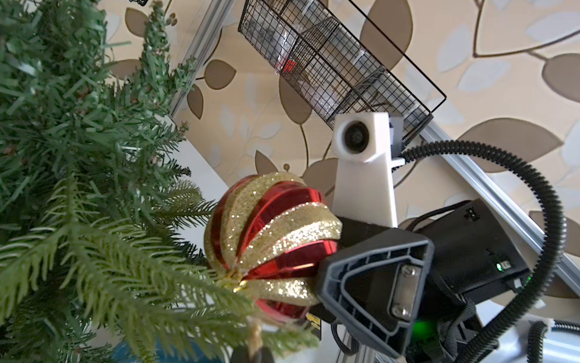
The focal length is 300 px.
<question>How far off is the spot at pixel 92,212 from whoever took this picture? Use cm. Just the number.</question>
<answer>12.4</answer>
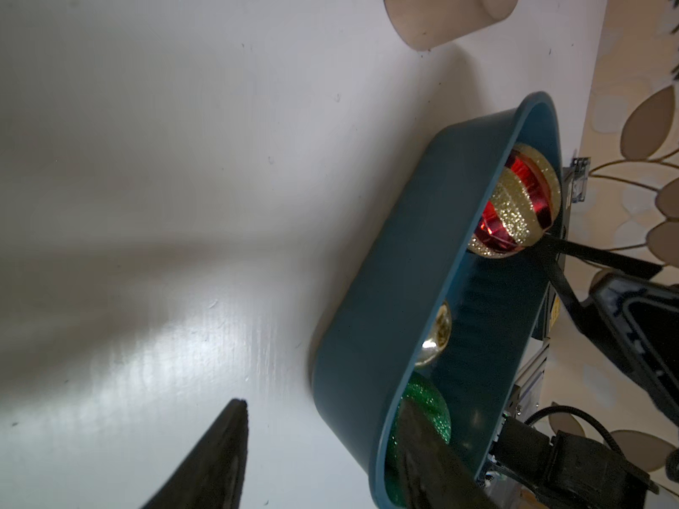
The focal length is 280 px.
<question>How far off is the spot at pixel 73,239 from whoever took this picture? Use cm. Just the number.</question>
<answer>8.9</answer>
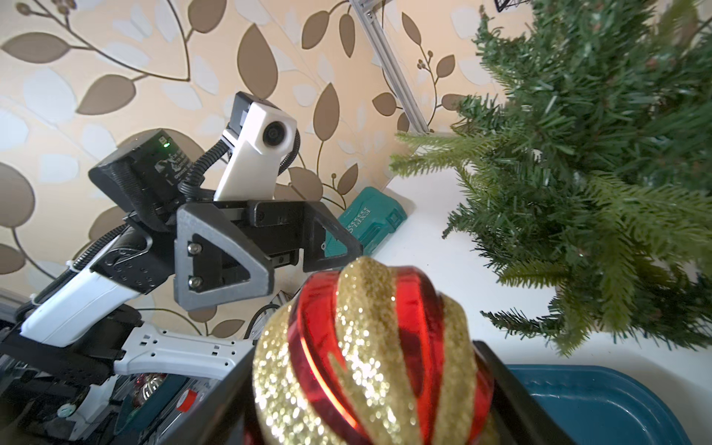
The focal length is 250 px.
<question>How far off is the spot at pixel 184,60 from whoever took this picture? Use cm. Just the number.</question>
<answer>56.5</answer>
